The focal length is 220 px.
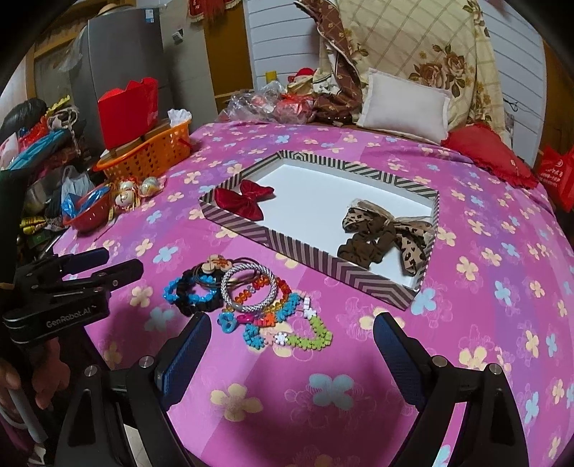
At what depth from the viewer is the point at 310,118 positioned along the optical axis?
0.86 m

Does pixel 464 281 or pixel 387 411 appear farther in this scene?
pixel 464 281

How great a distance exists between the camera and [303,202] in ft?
1.15

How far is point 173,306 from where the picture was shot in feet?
0.77

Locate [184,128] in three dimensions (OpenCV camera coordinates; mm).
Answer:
(-313, -382, 535)

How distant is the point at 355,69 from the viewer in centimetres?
71.6

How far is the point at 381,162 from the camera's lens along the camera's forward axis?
45.9cm

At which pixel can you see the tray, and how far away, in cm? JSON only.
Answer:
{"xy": [294, 247], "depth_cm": 24.6}

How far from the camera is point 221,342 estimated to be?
20.1cm

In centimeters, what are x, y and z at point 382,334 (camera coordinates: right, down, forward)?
(4.8, 4.0, 10.0)

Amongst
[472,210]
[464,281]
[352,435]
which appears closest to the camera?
[352,435]

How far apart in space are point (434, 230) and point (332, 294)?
160 millimetres

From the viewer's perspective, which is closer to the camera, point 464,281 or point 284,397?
point 284,397

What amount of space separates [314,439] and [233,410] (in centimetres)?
7.3

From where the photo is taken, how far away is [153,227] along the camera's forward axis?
0.35 meters

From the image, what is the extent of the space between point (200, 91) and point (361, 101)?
1.16 metres

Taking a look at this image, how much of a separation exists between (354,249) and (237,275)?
141 millimetres

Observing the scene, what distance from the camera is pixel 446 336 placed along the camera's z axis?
0.18m
